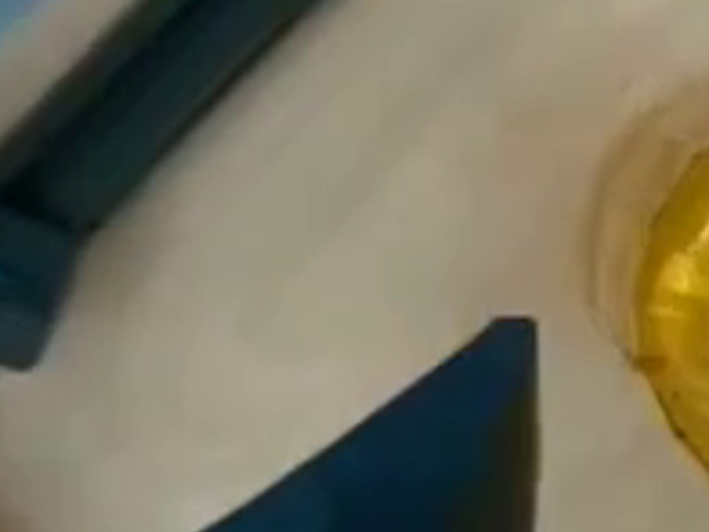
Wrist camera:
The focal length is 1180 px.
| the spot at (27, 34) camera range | 9 inches |
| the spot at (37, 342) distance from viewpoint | 8 inches |
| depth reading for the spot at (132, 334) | 9 inches |
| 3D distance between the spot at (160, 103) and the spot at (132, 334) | 2 inches |
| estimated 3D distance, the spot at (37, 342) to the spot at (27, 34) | 2 inches |
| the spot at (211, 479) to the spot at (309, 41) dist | 3 inches |
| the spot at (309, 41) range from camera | 9 inches |
